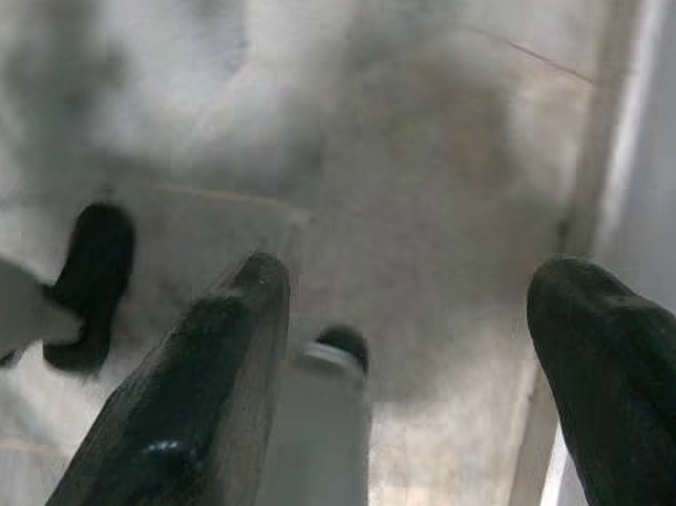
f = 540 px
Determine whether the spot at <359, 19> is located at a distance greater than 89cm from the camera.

No.

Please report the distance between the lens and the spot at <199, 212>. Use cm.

62.8

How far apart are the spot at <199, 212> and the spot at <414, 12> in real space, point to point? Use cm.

33.9

